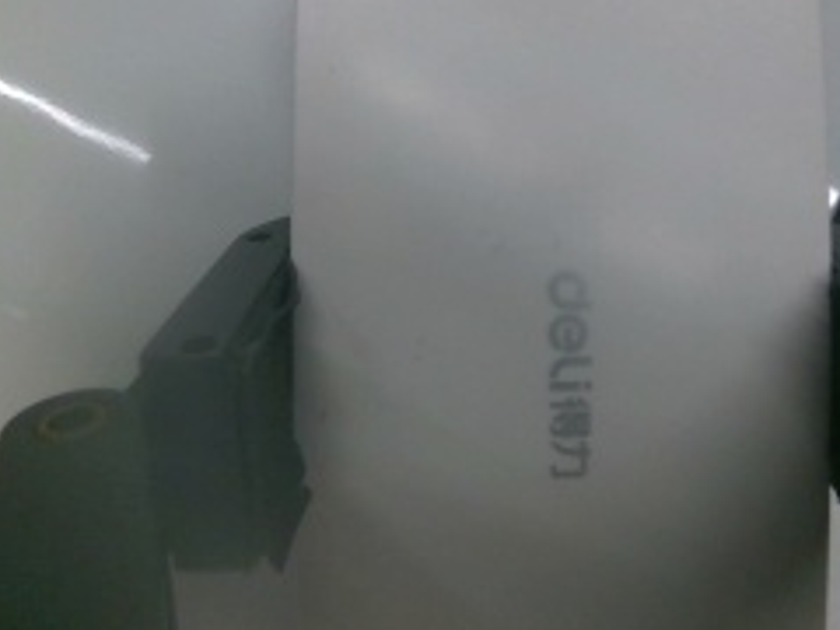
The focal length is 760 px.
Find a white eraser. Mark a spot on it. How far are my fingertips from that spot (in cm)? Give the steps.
Where the fingertips would meet: pixel (538, 264), depth ≈ 11.2 cm
White eraser: pixel (561, 236), depth ≈ 8.4 cm
Forward = object depth − fingertip depth = 8.4 − 11.2 = -2.8 cm
Right of the fingertips ≈ 0.0 cm
Down from the fingertips ≈ -0.5 cm
Distance = √(forward² + right² + down²) = √((-2.8)² + 0.0² + (-0.5)²) = 2.8 cm
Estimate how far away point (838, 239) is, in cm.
10.1
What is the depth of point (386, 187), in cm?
8.4
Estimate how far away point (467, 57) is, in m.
0.09
